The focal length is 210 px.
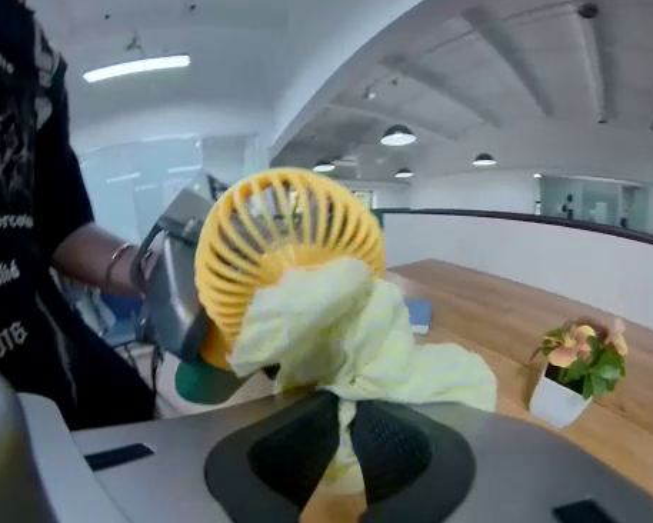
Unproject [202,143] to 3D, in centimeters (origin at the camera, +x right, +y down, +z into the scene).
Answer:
(-208.1, -197.2, 317.0)

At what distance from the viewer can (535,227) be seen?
0.53m

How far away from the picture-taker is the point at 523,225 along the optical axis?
1.857 ft

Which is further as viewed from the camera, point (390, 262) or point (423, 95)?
point (423, 95)

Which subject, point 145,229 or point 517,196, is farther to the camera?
point 517,196

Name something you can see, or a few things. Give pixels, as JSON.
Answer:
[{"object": "pale yellow-green cloth", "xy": [347, 335]}]

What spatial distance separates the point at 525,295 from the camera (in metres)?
0.50

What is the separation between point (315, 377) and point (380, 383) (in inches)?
1.24

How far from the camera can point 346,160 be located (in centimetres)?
576.8

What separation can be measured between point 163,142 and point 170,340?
421.1cm

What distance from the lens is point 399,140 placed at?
3.28m

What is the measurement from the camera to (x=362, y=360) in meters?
0.09

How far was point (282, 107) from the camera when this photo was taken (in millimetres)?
2733

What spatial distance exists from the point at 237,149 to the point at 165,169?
4.105ft

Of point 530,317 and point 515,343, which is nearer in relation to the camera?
point 515,343

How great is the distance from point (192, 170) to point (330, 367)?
13.627 ft

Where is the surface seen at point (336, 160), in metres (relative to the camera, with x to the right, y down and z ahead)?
(0.249, -2.791, 5.731)

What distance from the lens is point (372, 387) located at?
0.286 feet
